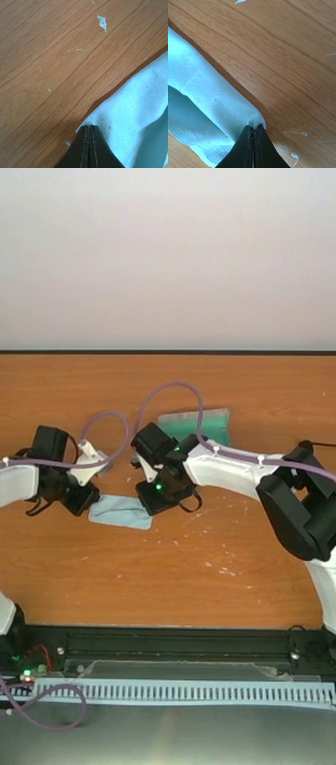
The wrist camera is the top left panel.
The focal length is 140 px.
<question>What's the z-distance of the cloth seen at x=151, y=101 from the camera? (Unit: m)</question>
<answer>0.098 m.</answer>
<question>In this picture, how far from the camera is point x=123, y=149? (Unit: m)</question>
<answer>0.097 m.</answer>
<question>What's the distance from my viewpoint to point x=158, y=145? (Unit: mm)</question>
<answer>97 mm.</answer>
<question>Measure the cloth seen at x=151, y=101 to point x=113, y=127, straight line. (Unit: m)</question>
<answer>0.034 m.</answer>
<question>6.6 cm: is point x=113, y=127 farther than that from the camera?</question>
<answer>Yes.</answer>
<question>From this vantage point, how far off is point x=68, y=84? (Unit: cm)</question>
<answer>9.9 cm.</answer>
